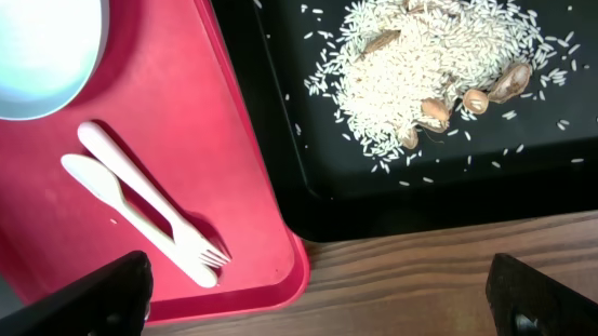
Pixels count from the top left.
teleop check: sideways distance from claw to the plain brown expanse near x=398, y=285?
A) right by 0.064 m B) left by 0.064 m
A

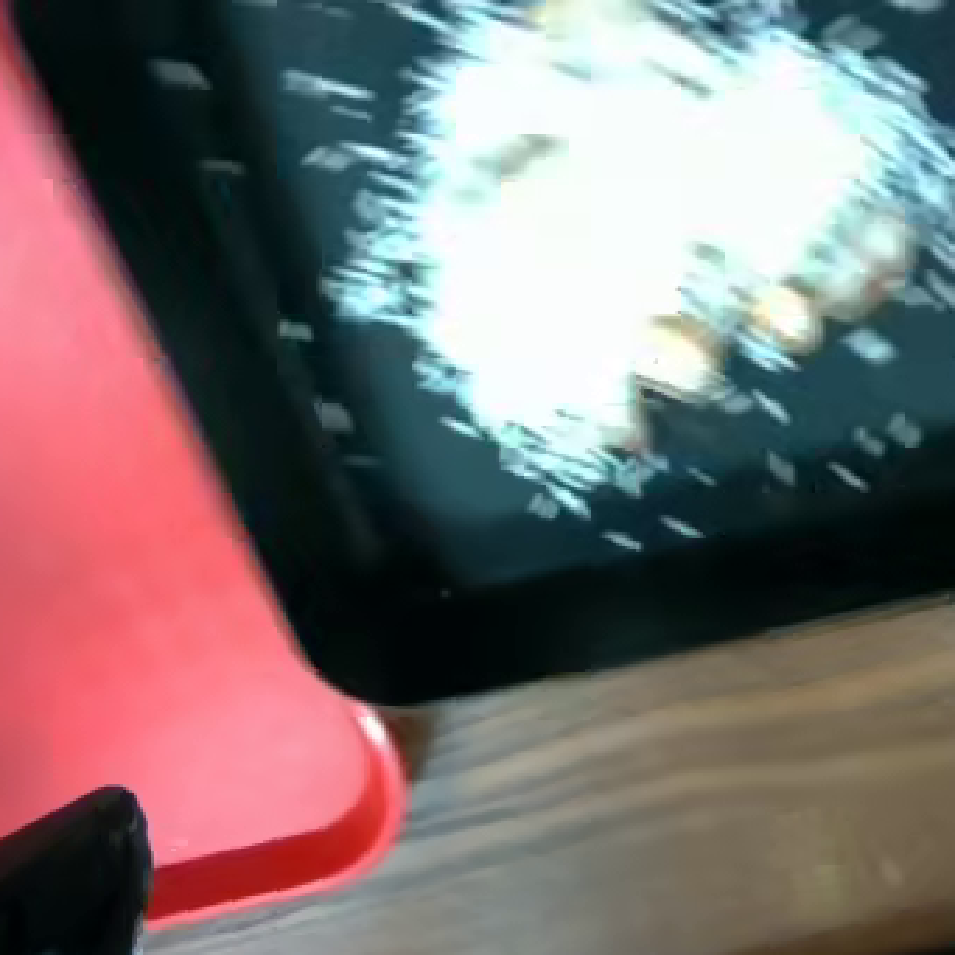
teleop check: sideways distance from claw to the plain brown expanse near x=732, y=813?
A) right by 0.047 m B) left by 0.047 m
A

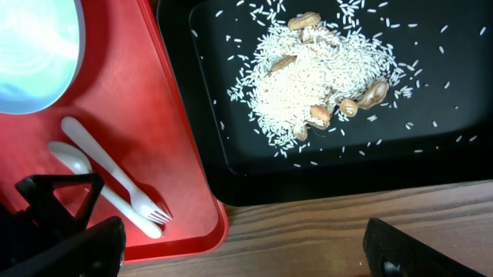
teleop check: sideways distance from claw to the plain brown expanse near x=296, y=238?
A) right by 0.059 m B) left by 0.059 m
A

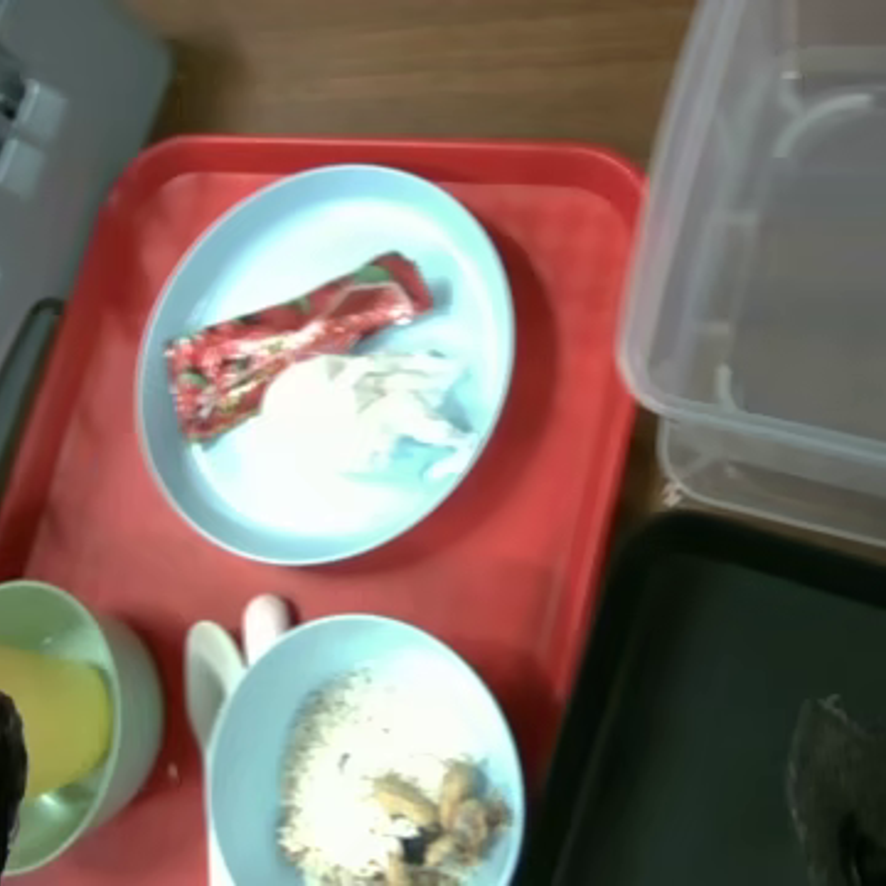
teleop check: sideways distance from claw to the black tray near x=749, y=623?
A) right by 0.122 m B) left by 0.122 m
A

